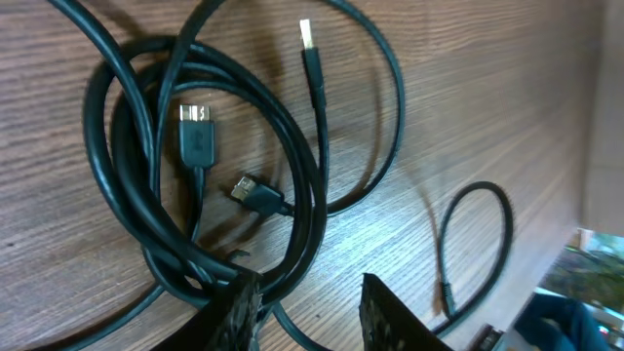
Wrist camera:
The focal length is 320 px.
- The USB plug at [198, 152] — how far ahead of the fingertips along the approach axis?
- 2.3 in
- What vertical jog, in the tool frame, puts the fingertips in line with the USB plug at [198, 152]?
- up by 0.8 in
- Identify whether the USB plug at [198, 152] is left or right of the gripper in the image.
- left
